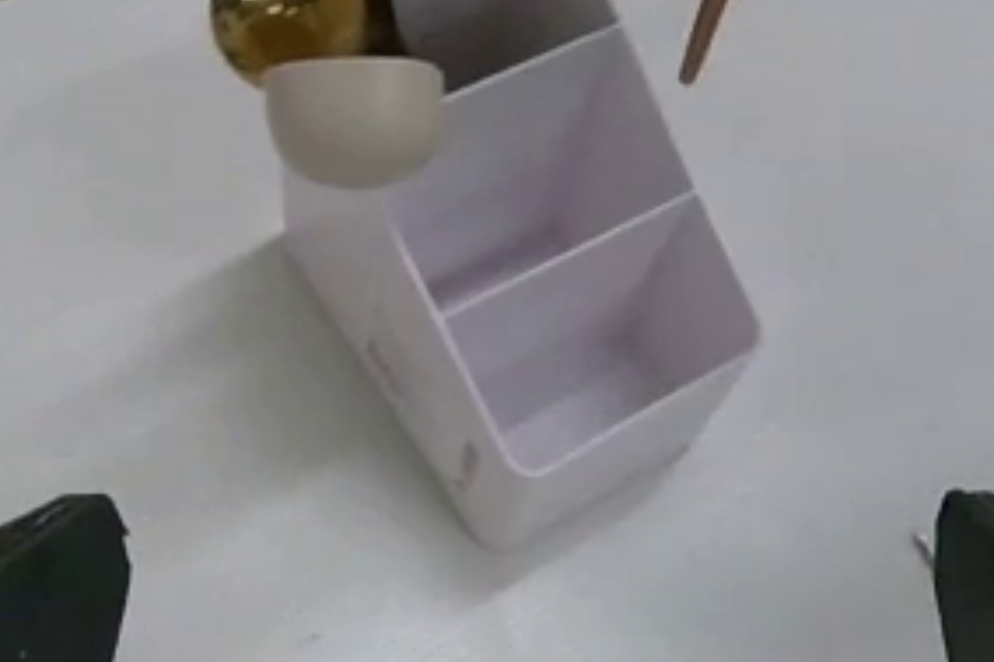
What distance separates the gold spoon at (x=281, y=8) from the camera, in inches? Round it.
About 14 inches from the camera.
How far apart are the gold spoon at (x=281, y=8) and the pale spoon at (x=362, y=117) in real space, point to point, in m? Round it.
I'd say 0.04 meters.
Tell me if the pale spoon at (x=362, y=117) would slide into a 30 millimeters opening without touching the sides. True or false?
false
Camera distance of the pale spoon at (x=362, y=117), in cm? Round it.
Looks like 33 centimeters.
